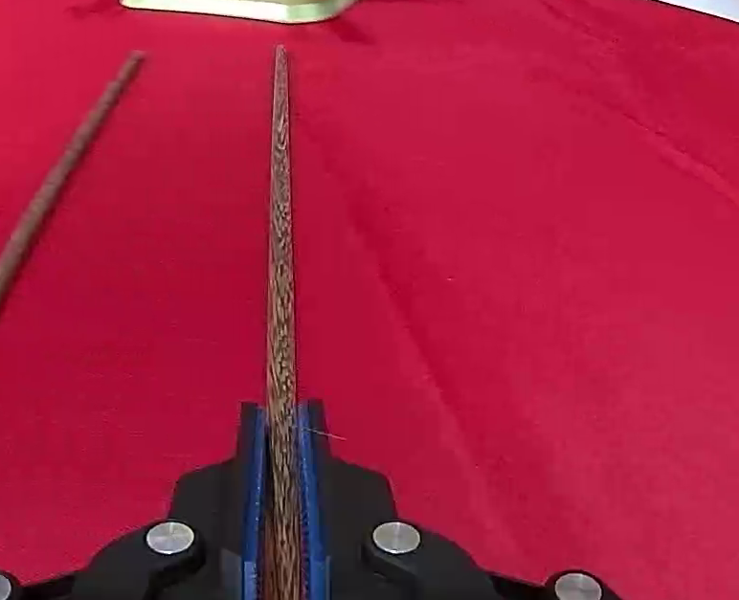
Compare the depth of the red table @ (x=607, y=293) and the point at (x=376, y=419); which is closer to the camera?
The point at (x=376, y=419).

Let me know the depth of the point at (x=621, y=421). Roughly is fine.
14cm.

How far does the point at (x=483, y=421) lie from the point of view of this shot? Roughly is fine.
14cm.

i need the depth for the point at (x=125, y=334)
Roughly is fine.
15cm.

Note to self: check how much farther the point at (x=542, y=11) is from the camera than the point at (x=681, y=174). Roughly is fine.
10cm.

